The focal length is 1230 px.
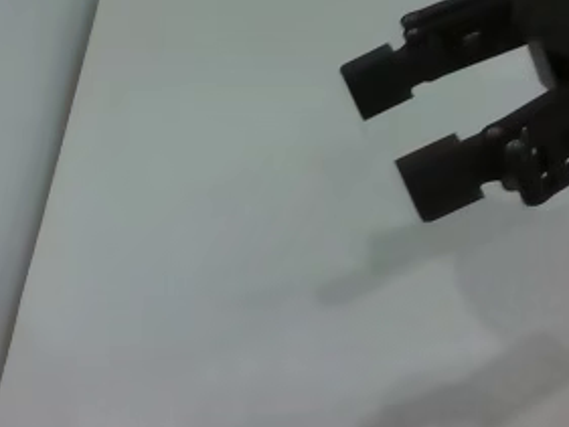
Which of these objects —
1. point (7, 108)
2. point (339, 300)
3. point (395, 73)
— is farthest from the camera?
point (7, 108)

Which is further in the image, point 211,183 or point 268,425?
point 211,183

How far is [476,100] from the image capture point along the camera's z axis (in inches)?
18.19

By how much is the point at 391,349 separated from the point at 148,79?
20.1cm

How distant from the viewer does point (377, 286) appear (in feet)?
1.367

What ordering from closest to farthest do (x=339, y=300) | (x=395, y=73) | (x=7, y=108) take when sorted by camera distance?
(x=395, y=73)
(x=339, y=300)
(x=7, y=108)

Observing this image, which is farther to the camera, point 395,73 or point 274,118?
point 274,118

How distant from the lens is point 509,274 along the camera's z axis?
402mm

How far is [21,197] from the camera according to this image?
1.654 feet

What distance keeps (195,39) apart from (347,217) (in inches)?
5.93

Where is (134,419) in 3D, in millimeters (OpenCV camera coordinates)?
(-50, 68, 411)

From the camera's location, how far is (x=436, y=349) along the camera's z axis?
39.1 cm

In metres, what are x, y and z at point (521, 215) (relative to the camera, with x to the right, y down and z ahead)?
(0.078, 0.000, 0.417)

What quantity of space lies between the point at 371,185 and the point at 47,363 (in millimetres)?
133

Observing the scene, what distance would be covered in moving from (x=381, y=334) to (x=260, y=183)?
9.4 centimetres

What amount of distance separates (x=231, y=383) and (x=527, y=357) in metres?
0.094

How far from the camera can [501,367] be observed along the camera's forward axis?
1.243ft

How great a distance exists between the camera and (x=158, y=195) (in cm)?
48.6

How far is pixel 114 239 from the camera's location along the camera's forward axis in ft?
1.562

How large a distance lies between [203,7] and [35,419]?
0.226 m

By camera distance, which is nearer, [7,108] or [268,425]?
[268,425]

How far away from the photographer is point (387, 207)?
0.439 meters

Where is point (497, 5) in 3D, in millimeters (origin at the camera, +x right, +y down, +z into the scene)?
(58, -57, 341)
